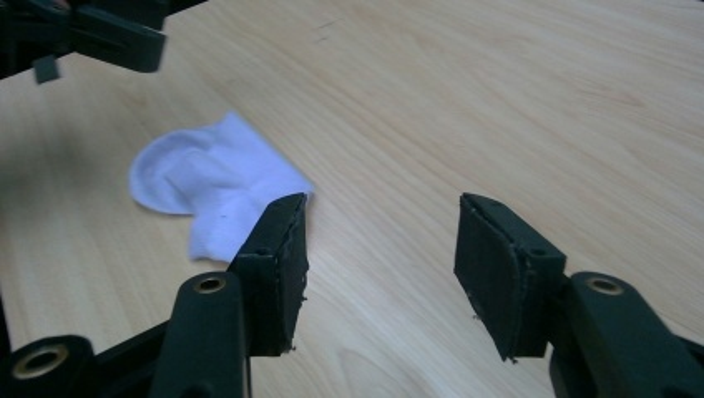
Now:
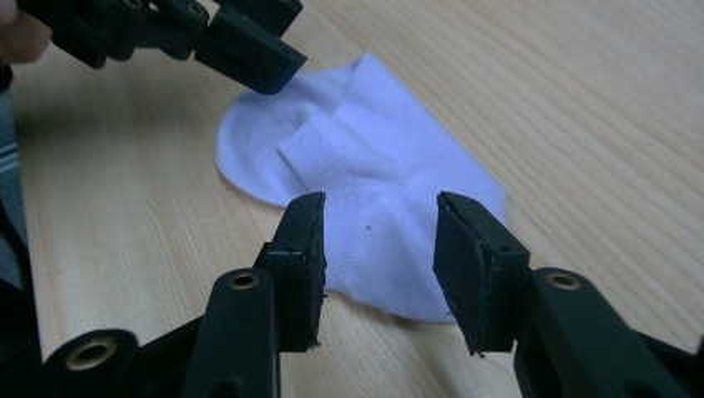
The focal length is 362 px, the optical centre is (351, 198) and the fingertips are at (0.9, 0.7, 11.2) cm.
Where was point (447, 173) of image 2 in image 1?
[276, 179]
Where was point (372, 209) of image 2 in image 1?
[227, 206]
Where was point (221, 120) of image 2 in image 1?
[132, 162]
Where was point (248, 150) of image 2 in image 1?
[152, 181]
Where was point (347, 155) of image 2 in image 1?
[211, 175]
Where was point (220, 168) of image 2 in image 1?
[131, 195]
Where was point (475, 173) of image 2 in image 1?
[293, 177]
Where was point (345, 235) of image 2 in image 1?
[210, 222]
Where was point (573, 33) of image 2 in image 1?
[377, 84]
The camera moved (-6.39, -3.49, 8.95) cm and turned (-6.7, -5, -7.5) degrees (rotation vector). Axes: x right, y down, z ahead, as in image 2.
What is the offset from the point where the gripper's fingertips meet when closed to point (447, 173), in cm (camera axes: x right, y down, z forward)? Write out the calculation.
Same point in image 1: (276, 179)
Lens distortion: small
Without the rotation = (276, 179) rotated by (6.7, 5, 7.5) degrees = (313, 129)
Disparity in x = 313 - 447 = -134 px
Pixels from centre = 313 - 351 = -38 px
Depth = (focal length * move right - pixels from centre * move ahead) / disparity = (362 * (-6.39) - (-38) * 8.95) / (-134) = (-2313.18 - (-340.1)) / (-134) = -1973.08 / (-134) = 14.7 cm
Right of the camera = (x - centre x) * depth / focal length = (447 - 351) * 14.7 / 362 = 3.9 cm
Down from the camera = (y - centre y) * depth / focal length = (173 - 198) * 14.7 / 362 = -1.0 cm
From the fingertips = (right, down, depth) - fingertips = (3.9, -1.0, 14.7) - (0.9, 0.7, 11.2) = (3.0, -1.7, 3.5) cm
Is that point where the fingertips would close? no
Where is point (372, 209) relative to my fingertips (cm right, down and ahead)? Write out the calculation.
Same point in image 1: (227, 206)
Lens distortion: small
Without the rotation = (227, 206) rotated by (6.7, 5, 7.5) degrees = (263, 150)
Disparity in x = 263 - 372 = -109 px
Pixels from centre = 263 - 351 = -88 px
Depth = (focal length * move right - pixels from centre * move ahead) / disparity = (362 * (-6.39) - (-88) * 8.95) / (-109) = (-2313.18 - (-787.6)) / (-109) = -1525.58 / (-109) = 14.0 cm
Right of the camera = (x - centre x) * depth / focal length = (372 - 351) * 14.0 / 362 = 0.8 cm
Down from the camera = (y - centre y) * depth / focal length = (209 - 198) * 14.0 / 362 = 0.4 cm
From the fingertips = (right, down, depth) - fingertips = (0.8, 0.4, 14.0) - (0.9, 0.7, 11.2) = (-0.1, -0.3, 2.8) cm
Is that point where the fingertips would close? no
